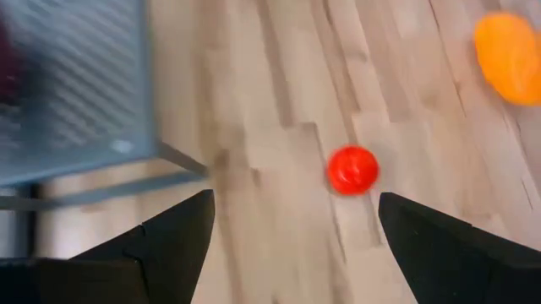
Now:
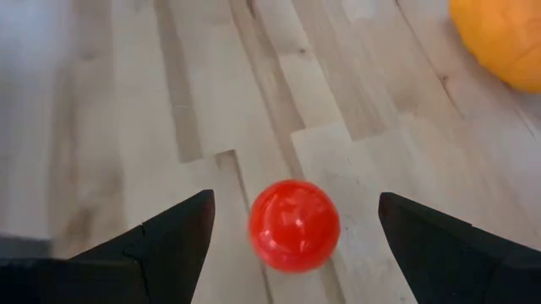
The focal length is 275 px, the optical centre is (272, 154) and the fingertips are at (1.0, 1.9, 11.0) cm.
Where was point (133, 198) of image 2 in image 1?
[253, 147]
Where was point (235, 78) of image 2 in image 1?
[316, 71]
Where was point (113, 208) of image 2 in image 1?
[240, 152]
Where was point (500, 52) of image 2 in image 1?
[498, 75]
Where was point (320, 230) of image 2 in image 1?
[368, 174]
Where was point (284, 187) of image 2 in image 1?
[350, 150]
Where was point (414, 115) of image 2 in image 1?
[433, 110]
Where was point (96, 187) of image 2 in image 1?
[228, 136]
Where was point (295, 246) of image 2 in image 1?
[353, 181]
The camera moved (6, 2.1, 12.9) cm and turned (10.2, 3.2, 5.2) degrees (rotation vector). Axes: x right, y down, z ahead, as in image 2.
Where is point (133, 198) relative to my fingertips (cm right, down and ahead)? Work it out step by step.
Same point in image 1: (253, 147)
Lens distortion: small
With the camera's turn undone = (253, 147) rotated by (-10.2, -3.2, -5.2) degrees = (239, 199)
Shift in x = 239 - 133 = 106 px
Pixels from centre = 239 - 272 = -33 px
Depth = (focal length · move right - pixels from centre · move ahead) / shift = (275 · 6 - (-33) · 12.9) / 106 = (1650 - (-425.7)) / 106 = 2075.7 / 106 = 19.6 cm
Right of the camera = (x - centre x) · depth / focal length = (133 - 272) · 19.6 / 275 = -9.9 cm
Down from the camera = (y - centre y) · depth / focal length = (198 - 154) · 19.6 / 275 = 3.1 cm
Offset = (right, down, depth) - fingertips = (-9.9, 3.1, 19.6) - (1.0, 1.9, 11.0) = (-10.9, 1.2, 8.6) cm
Between the fingers? no
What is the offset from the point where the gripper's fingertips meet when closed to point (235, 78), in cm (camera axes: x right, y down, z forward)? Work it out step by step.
Same point in image 1: (316, 71)
Lens distortion: small
With the camera's turn undone = (316, 71) rotated by (-10.2, -3.2, -5.2) degrees = (294, 120)
Shift in x = 294 - 235 = 59 px
Pixels from centre = 294 - 272 = 22 px
Depth = (focal length · move right - pixels from centre · move ahead) / shift = (275 · 6 - 22 · 12.9) / 59 = (1650 - 283.8) / 59 = 1366.2 / 59 = 23.2 cm
Right of the camera = (x - centre x) · depth / focal length = (235 - 272) · 23.2 / 275 = -3.1 cm
Down from the camera = (y - centre y) · depth / focal length = (78 - 154) · 23.2 / 275 = -6.4 cm
Offset = (right, down, depth) - fingertips = (-3.1, -6.4, 23.2) - (1.0, 1.9, 11.0) = (-4.1, -8.3, 12.2) cm
Between the fingers? no
